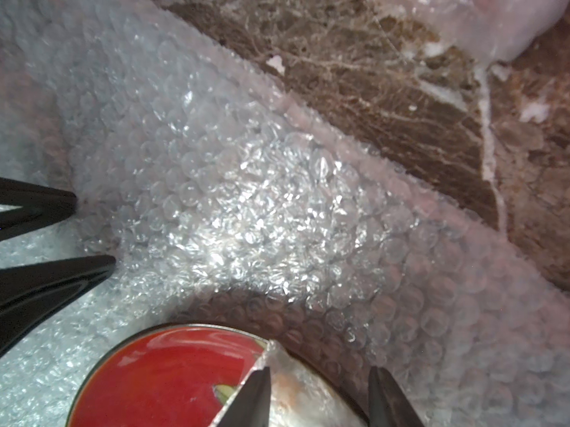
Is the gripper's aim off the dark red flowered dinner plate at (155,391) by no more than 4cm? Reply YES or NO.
NO
